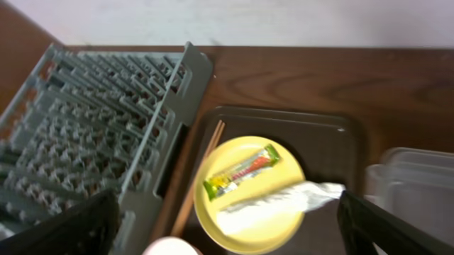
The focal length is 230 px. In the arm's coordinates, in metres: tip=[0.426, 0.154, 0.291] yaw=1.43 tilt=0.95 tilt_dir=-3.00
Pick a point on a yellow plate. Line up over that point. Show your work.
Yellow plate: at (260, 239)
Spot straight below the gripper: (298, 233)
Offset right in the image ~ -0.055 m
Offset up in the image ~ -0.009 m
Image right, in the arm's axes = (cos(yaw), sin(yaw)) = (cos(1.43), sin(1.43)) = (0.140, 0.990)
Image up, in the arm's axes = (-sin(yaw), cos(yaw)) = (-0.990, 0.140)
Move = offset right * image right + offset up * image up = -0.055 * (0.140, 0.990) + (-0.009) * (-0.990, 0.140) = (0.001, -0.056) m
New position = tip + move = (0.426, 0.154) + (0.001, -0.056) = (0.427, 0.098) m
Length of the move = sqrt(0.001**2 + (-0.056)**2) = 0.056 m
Lined up before the move (within 0.02 m)? 0.056 >= 0.02, so no
